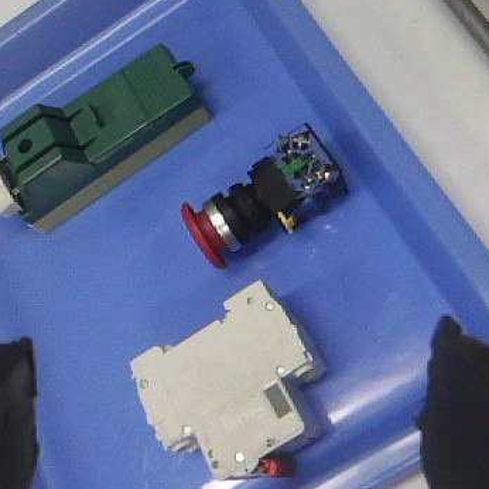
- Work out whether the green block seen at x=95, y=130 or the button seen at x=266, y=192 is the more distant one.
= green block
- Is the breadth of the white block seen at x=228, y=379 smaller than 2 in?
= no
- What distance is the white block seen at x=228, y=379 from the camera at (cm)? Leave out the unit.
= 29.7
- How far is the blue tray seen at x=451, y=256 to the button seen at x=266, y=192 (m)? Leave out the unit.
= 0.087
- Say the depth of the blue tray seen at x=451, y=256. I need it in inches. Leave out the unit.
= 11.5
